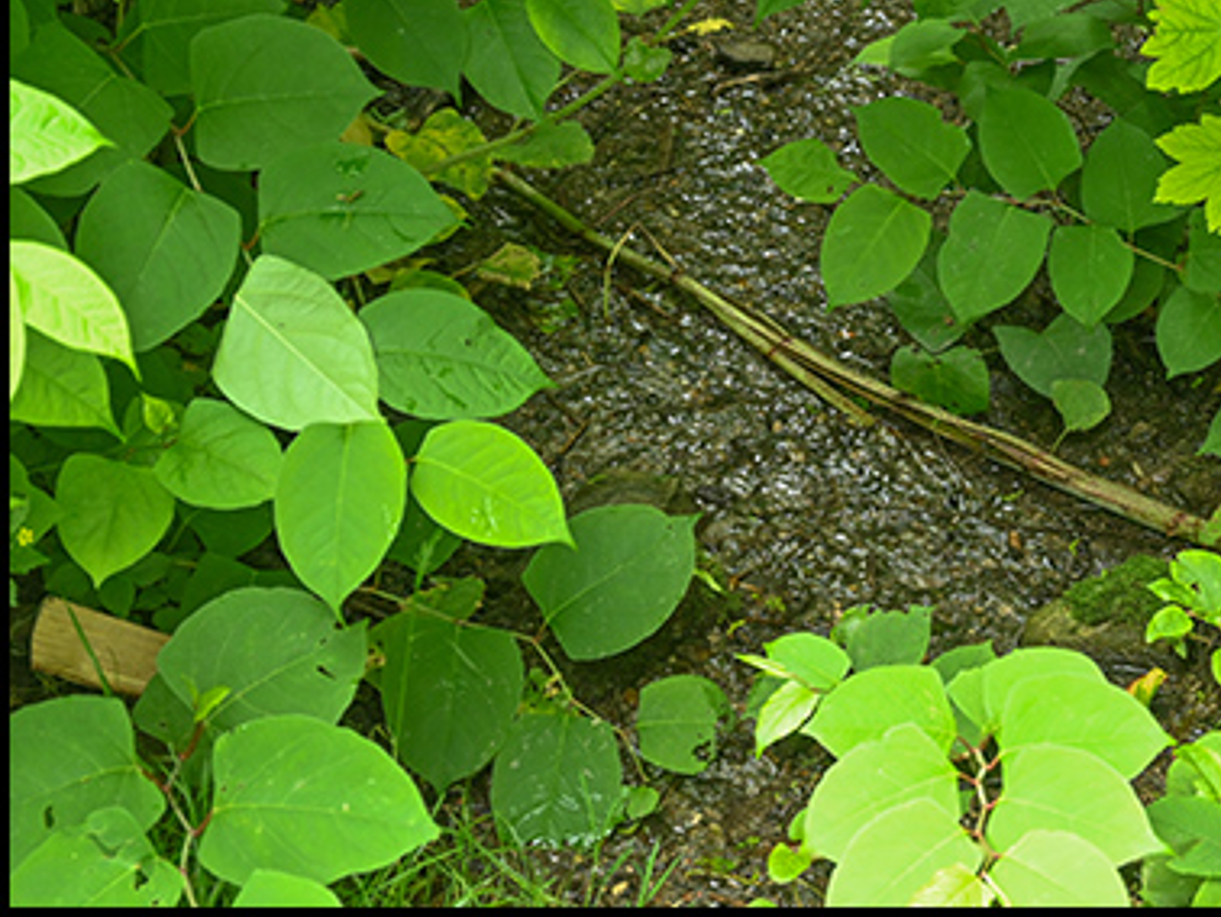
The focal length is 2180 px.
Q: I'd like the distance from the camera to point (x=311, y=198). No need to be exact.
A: Approximately 117 cm
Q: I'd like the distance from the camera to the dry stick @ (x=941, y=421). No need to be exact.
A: Approximately 152 cm
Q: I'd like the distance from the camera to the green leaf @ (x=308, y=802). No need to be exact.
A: Approximately 111 cm
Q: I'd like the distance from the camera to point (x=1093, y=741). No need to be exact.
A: Approximately 108 cm
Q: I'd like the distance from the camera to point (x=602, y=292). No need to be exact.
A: Approximately 159 cm
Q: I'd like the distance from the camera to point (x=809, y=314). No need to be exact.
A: Approximately 159 cm
